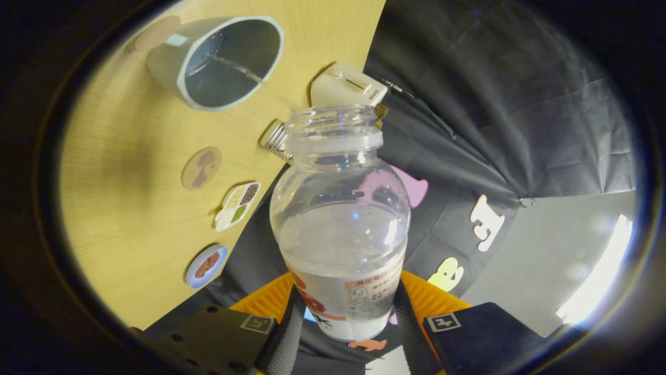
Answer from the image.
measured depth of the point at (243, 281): 75.4 cm
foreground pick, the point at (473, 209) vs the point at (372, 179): The point at (372, 179)
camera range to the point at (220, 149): 29.9 cm
